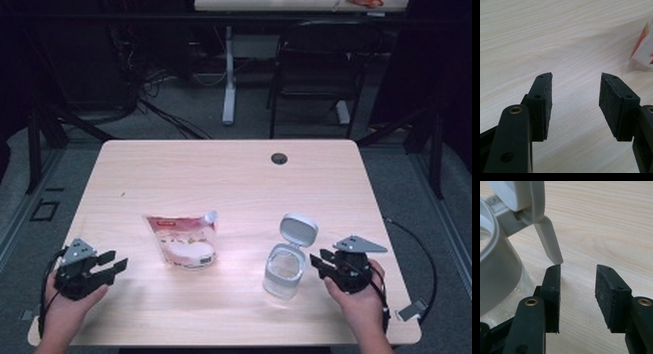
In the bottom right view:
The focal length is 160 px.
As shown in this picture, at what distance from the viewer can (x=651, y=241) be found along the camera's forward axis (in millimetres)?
198

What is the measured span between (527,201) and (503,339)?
0.217ft

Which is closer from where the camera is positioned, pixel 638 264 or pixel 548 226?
pixel 548 226

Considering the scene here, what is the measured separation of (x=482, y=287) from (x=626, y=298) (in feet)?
0.234

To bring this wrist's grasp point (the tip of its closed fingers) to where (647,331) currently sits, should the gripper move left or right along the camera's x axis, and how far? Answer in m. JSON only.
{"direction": "right", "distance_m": 0.020}

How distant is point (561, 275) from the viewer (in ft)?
0.594

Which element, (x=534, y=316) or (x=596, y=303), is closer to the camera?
(x=534, y=316)

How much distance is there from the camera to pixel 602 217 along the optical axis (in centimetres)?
23.0

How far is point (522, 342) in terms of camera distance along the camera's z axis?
0.049 metres

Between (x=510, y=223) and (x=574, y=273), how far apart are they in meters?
0.102

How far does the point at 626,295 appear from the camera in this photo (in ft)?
0.239

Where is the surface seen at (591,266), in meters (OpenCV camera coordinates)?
(0.030, -0.001, 0.185)

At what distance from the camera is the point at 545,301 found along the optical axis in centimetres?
7.4

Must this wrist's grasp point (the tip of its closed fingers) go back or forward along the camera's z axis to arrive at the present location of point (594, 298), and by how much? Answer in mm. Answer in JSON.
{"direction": "forward", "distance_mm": 51}

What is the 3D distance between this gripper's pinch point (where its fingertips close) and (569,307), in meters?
0.059

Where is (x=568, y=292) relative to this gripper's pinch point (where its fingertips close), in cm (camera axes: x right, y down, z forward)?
(-0.6, 2.0, 5.7)

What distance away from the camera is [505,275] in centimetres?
8.8

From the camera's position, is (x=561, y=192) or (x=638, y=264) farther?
(x=561, y=192)

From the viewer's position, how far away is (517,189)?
0.073m

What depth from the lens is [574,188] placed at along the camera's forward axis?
27.8cm

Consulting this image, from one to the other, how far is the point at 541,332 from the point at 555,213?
219 mm

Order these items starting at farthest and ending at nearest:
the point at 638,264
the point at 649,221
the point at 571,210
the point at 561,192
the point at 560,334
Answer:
the point at 561,192 > the point at 571,210 > the point at 649,221 > the point at 638,264 > the point at 560,334

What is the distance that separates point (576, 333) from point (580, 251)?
98 mm

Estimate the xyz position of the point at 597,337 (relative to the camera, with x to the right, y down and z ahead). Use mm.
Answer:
(28, 64, 143)

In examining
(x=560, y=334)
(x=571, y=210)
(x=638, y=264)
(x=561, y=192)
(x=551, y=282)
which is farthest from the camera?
(x=561, y=192)

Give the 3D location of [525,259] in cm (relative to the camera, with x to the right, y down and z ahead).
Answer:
(-5.3, -1.1, 19.9)

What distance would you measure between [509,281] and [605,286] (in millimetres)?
55
